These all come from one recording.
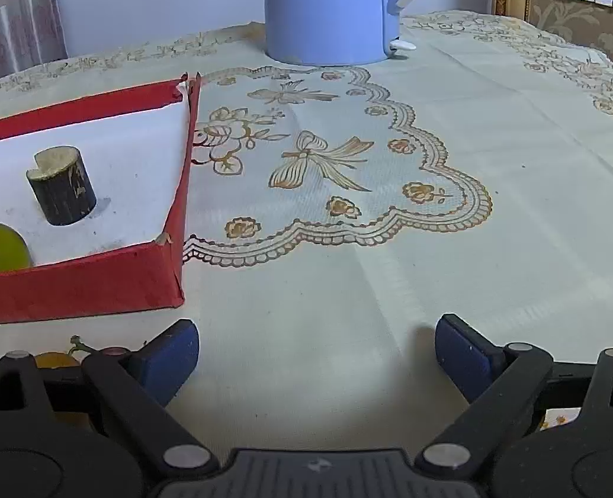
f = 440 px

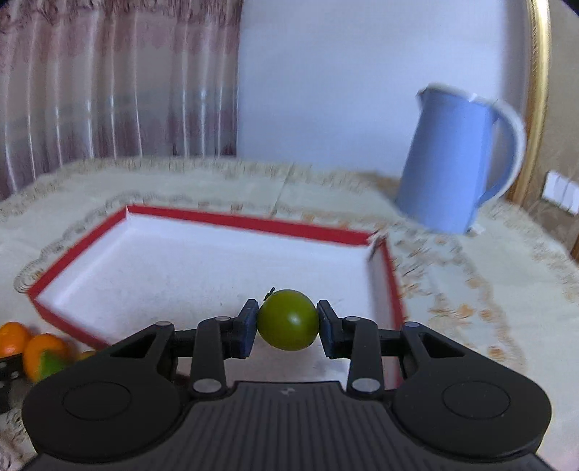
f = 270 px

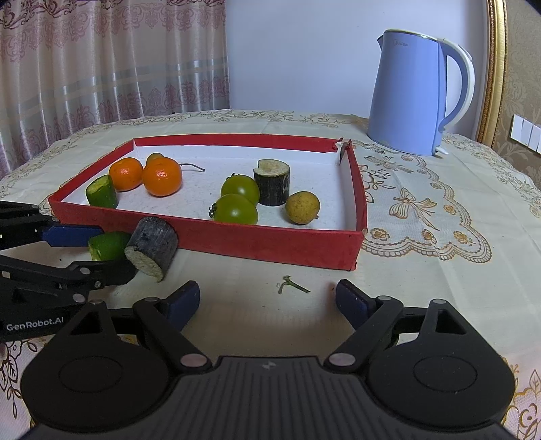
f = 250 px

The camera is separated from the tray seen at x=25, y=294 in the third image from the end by 6.3 inches.
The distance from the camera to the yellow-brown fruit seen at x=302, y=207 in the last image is 8.2 inches.
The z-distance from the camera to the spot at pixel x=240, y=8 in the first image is 39.9 inches.
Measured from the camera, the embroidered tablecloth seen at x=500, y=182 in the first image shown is 9.7 inches away.
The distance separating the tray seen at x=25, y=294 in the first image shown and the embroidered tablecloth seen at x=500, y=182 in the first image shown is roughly 10.1 inches.
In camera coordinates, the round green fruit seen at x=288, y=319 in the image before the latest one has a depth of 4.8 inches.
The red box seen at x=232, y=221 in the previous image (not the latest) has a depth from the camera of 12.0 inches.
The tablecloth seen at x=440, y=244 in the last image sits 7.8 inches from the camera.
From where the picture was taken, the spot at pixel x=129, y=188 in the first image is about 10.1 inches away.
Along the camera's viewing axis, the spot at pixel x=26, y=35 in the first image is 41.3 inches out.
